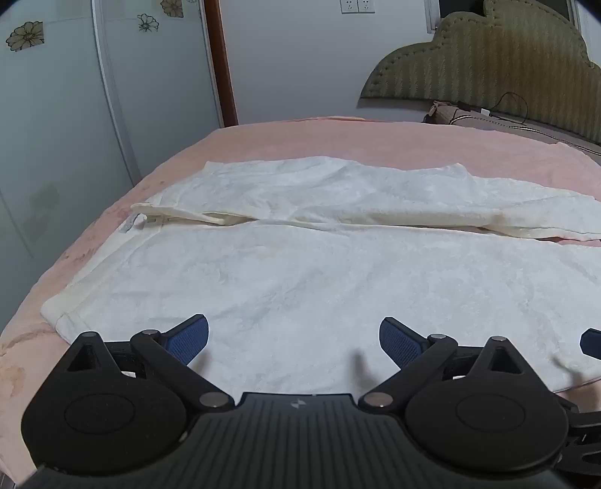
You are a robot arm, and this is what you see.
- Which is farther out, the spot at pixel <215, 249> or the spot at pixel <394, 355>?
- the spot at pixel <215, 249>
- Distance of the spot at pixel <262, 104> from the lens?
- 1503 mm
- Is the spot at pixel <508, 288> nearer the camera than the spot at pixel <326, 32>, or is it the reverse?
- the spot at pixel <508, 288>
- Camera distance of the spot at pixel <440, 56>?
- 1066 mm
